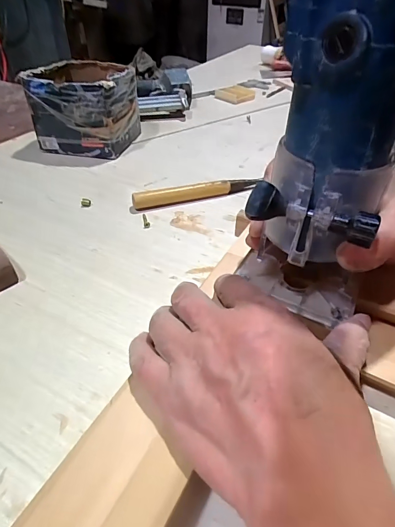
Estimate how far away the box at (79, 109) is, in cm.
57.3
